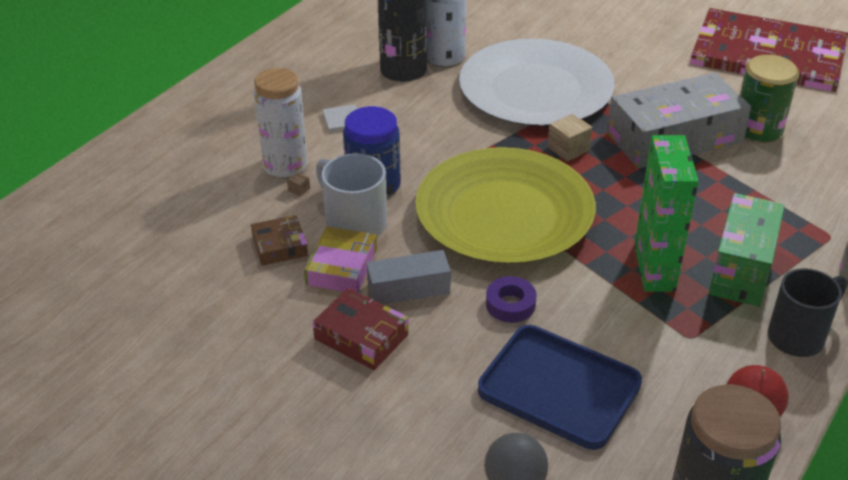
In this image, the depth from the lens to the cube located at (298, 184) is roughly 5 feet.
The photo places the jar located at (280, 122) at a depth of 5 feet.
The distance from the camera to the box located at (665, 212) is 4 feet.
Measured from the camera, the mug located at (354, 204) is 5 feet away.
